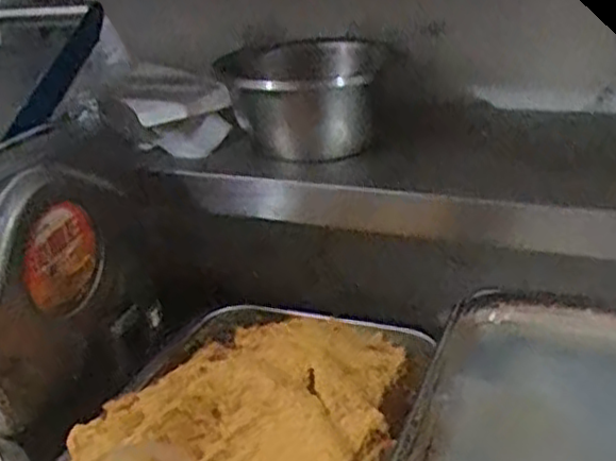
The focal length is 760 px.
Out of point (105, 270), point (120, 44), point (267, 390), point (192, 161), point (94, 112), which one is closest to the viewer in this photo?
point (267, 390)

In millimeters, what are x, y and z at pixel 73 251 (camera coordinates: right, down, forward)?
(-201, 18, 648)

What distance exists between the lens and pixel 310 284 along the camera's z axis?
1078 millimetres

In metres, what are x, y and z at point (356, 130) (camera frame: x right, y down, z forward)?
(0.050, -0.103, 0.782)

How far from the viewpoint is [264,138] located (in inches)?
31.01

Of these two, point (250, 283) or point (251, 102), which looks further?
point (250, 283)

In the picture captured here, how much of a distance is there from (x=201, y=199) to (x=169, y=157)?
7.9 centimetres

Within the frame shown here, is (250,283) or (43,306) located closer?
(43,306)

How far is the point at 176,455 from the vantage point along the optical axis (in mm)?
505

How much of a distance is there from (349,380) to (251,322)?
180 millimetres

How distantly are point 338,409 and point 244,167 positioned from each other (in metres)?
0.303

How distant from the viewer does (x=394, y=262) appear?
116.6cm

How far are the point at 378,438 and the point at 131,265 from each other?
326 millimetres

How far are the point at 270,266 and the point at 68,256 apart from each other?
1.244ft

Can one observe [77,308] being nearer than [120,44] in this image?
Yes

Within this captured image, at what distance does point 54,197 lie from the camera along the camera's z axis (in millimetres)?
620

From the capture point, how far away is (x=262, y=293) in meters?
1.025

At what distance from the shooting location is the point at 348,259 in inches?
43.29

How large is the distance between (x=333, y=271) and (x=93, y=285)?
1.557 ft

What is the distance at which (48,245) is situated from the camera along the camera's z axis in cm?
62.3

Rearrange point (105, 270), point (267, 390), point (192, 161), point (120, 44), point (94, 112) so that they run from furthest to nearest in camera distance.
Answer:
1. point (120, 44)
2. point (94, 112)
3. point (192, 161)
4. point (105, 270)
5. point (267, 390)

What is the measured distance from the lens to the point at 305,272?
3.444ft

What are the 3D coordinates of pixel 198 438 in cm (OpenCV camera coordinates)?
(-8.6, 16.4, 59.6)
